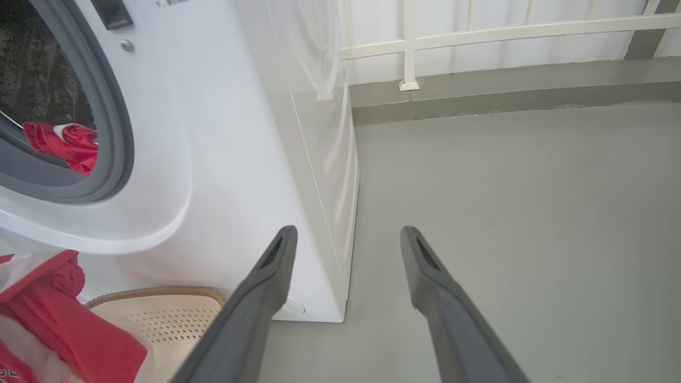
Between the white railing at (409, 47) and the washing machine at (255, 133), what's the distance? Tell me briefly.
The straight-line distance between the white railing at (409, 47) and the washing machine at (255, 133) is 100.7cm.
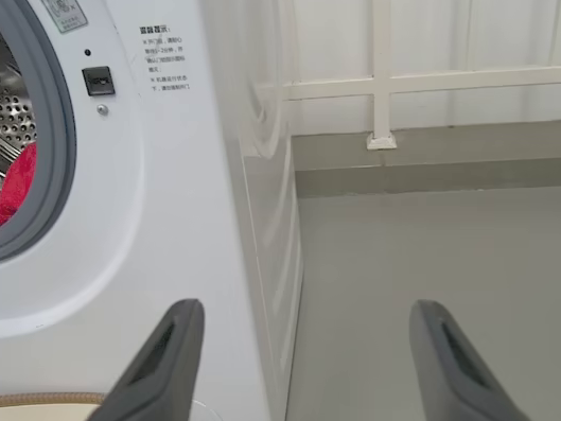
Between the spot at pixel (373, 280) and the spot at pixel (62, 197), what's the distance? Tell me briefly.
The straight-line distance between the spot at pixel (373, 280) and the spot at pixel (62, 197) is 63.4cm.
